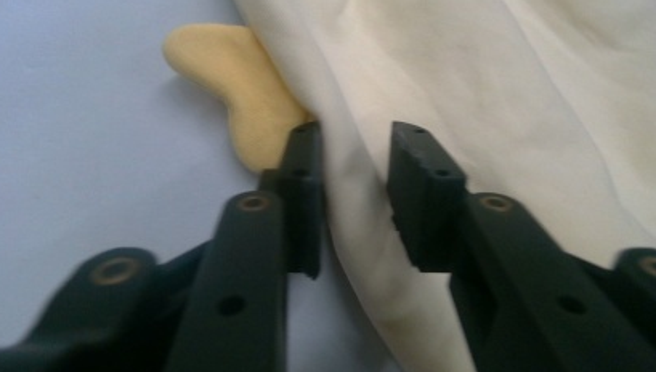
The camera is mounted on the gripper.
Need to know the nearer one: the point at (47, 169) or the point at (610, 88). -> the point at (47, 169)
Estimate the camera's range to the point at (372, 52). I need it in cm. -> 11.4cm
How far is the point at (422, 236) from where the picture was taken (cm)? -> 7.1cm
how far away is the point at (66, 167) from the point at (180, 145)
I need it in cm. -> 3.0cm
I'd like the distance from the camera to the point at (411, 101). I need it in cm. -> 11.1cm
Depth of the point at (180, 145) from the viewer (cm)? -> 10.4cm
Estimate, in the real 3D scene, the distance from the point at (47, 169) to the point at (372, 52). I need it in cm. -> 10.0cm
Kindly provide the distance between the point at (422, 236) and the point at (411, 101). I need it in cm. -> 5.5cm
